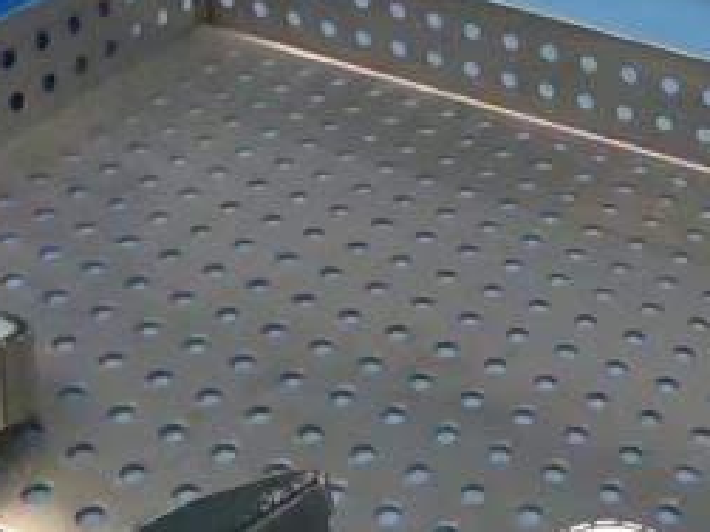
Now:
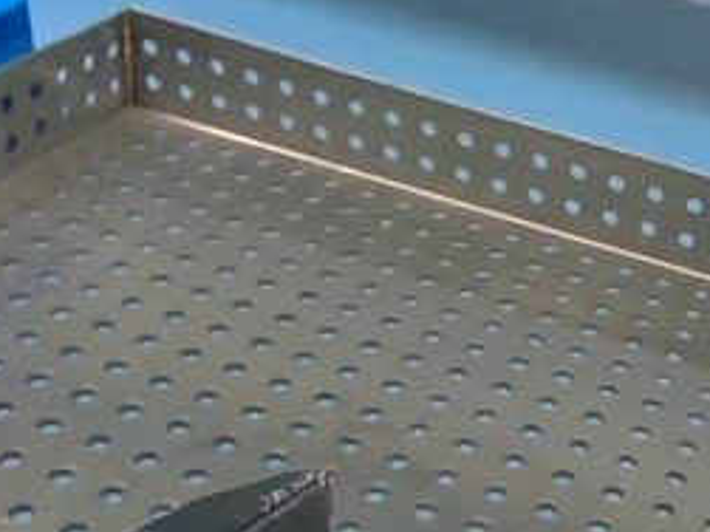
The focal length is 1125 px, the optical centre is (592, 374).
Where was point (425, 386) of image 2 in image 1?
[504, 318]
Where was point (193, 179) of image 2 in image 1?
[267, 100]
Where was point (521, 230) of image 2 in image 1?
[610, 150]
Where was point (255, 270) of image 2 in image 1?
[329, 195]
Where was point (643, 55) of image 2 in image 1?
out of view
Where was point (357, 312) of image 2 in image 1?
[434, 239]
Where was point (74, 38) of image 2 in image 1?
out of view
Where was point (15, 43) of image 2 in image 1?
out of view
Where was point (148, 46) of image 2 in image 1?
out of view
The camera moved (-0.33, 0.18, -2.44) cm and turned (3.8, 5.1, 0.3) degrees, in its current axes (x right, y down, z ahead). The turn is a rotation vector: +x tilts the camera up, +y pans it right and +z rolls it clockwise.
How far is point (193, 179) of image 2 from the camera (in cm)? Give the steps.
Match in image 1: (267, 100)
Lens distortion: small
With the camera's turn undone = (267, 100) rotated by (-3.8, -5.1, -0.3) degrees = (159, 173)
Disparity in x = 159 - 193 = -34 px
Pixels from centre = 159 - 592 = -433 px
Depth = (focal length * move right - pixels from centre * move ahead) / disparity = (1125 * (-0.33) - (-433) * (-2.44)) / (-34) = (-371.25 - 1056.52) / (-34) = -1427.77 / (-34) = 42.0 cm
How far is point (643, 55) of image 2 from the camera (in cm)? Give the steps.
Match in image 1: out of view, so can't triangulate
Depth ≈ 58.2 cm
